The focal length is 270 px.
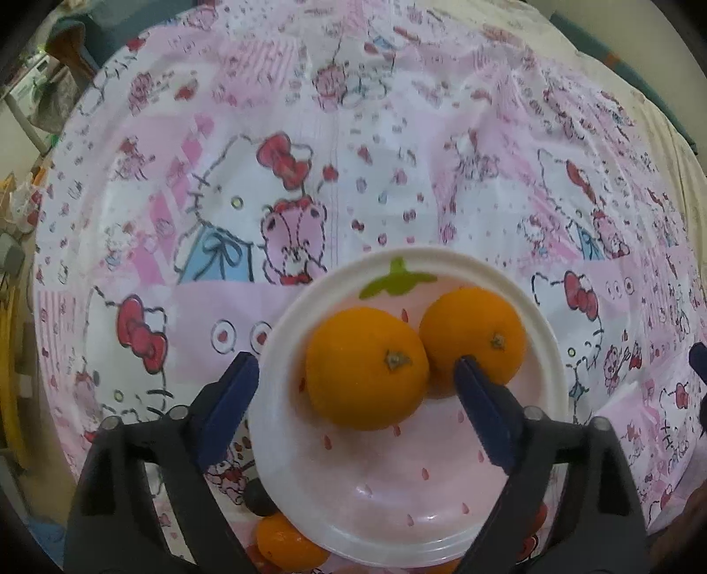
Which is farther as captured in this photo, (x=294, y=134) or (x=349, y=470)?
(x=294, y=134)

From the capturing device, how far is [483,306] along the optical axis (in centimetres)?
12.7

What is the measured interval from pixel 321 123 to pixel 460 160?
122mm

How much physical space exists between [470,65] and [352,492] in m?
0.450

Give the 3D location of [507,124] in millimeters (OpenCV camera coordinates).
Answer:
(179, -187, 243)

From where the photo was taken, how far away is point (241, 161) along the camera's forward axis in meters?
0.180

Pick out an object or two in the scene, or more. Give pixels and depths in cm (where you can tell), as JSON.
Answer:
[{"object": "small oranges", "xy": [287, 545]}, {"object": "plate", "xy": [283, 442], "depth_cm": 11.8}]

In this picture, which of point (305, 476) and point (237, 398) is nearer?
point (237, 398)

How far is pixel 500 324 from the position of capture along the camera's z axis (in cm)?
12.2

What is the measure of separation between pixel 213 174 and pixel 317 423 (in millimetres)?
186

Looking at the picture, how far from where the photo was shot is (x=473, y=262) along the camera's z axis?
0.540 ft

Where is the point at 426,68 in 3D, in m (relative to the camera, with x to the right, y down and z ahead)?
(0.087, -0.263, 0.248)

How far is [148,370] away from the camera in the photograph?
120mm

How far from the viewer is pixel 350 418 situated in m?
0.111

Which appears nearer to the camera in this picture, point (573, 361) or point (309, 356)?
point (309, 356)

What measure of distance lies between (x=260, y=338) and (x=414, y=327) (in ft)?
0.302

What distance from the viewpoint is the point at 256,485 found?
0.364 feet

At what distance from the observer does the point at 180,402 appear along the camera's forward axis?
0.121 metres
